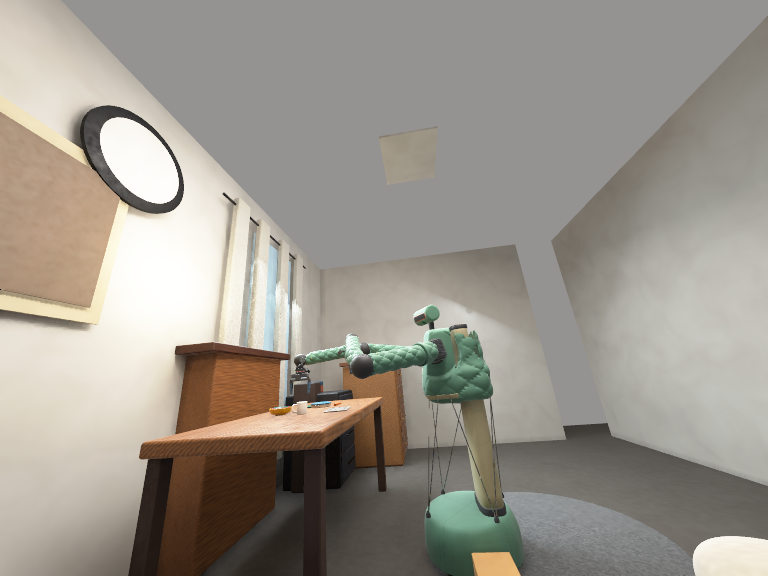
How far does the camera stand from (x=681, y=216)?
2379mm

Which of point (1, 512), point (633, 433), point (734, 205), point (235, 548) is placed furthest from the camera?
point (633, 433)

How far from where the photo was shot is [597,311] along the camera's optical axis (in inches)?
142.42

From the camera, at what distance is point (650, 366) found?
2.886 metres

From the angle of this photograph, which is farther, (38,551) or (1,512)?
(38,551)

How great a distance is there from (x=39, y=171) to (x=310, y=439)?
1.658m

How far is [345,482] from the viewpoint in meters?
2.776

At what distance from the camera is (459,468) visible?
2.898 metres

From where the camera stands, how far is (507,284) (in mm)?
4388

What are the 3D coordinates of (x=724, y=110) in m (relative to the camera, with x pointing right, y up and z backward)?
(2.502, 1.304, -1.983)

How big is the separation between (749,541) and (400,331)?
395.6cm

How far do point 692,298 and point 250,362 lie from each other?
3839mm

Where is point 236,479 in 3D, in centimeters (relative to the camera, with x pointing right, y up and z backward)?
(-103.7, -134.6, -189.7)

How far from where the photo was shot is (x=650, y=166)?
8.576 ft

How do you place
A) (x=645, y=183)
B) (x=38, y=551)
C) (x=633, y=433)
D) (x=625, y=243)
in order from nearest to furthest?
1. (x=38, y=551)
2. (x=645, y=183)
3. (x=625, y=243)
4. (x=633, y=433)

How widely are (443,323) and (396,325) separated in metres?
0.757

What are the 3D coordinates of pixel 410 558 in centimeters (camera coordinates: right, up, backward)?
(15.1, -153.8, -153.5)

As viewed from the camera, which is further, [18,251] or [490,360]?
[490,360]

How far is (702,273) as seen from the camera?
2264 mm

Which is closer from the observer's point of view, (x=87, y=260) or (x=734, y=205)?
(x=87, y=260)

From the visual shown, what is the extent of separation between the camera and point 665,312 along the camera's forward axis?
2.640 m

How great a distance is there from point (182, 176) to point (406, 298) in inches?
130.80

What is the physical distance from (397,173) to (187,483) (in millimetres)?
2904
